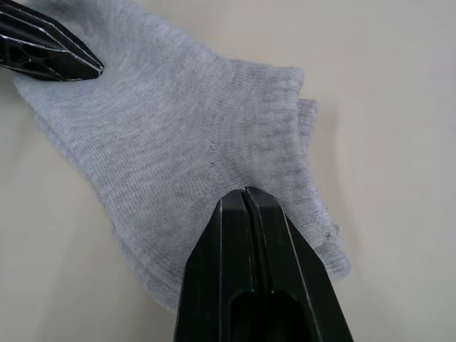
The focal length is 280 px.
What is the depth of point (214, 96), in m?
0.112
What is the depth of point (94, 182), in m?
0.108
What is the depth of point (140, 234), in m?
0.094
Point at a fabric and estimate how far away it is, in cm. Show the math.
Position in the image: (181, 125)
Opposite edges: (72, 163), (315, 112)
Size in the image = sqrt((315 - 72)**2 + (163 - 112)**2) = 248 px
True size ~ 10.2 cm
Depth = focal length * true size / size in the image = 280 * 10.2 / 248 = 11.5 cm
